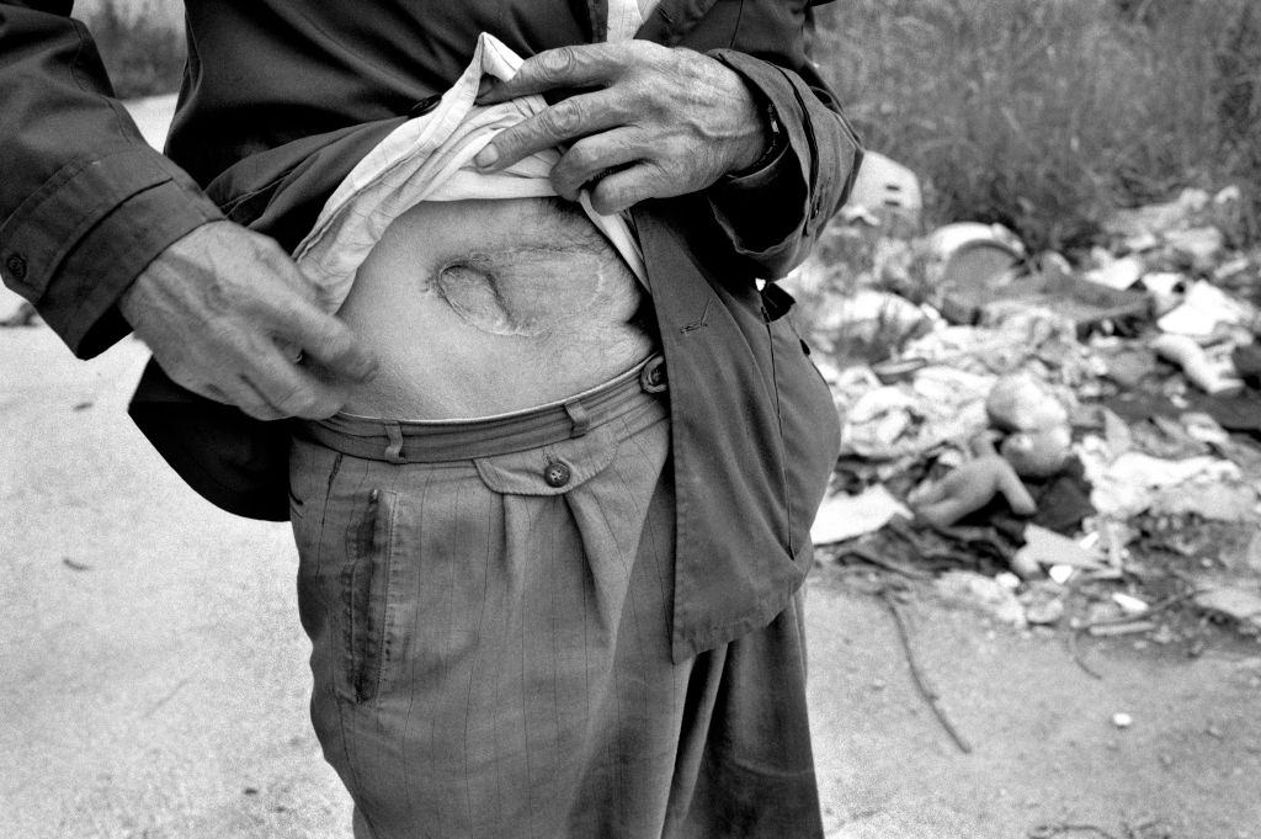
Judging from the image, the jacket cuff at (791, 175) is about 0.5 ft long.
Relative to the camera, the jacket cuff at (791, 175) sits at a depth of 4.3 ft.
Looking through the camera, the trouser waistband is about 4.1 ft away.
